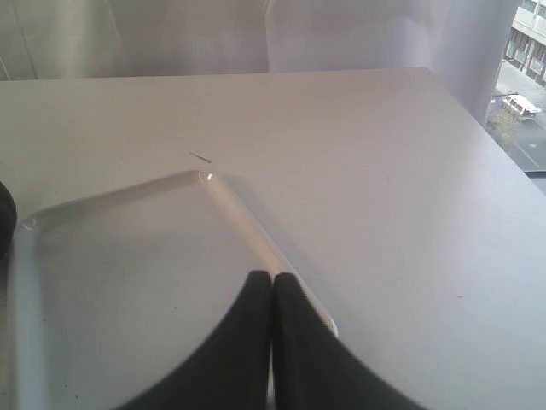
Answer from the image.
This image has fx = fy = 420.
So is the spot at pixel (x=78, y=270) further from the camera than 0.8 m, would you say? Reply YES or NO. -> NO
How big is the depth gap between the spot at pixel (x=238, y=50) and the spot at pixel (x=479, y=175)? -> About 0.22 m further away.
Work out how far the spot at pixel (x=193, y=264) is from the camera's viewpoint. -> It's 0.36 m away.
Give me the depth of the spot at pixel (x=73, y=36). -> Estimated at 0.65 m.
